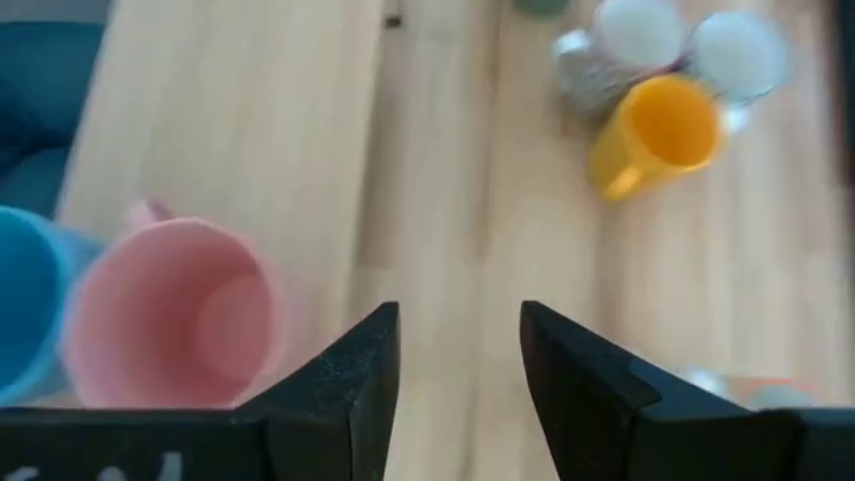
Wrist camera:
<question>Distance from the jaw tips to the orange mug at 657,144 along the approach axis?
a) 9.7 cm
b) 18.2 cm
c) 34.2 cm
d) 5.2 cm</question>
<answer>c)</answer>
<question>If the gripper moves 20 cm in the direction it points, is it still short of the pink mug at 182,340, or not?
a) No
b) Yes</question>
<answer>a)</answer>
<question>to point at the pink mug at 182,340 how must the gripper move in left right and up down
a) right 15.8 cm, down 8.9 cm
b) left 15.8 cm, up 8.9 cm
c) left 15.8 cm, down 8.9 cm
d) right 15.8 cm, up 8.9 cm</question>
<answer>c)</answer>
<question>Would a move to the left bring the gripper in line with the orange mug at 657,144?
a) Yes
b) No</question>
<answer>b)</answer>
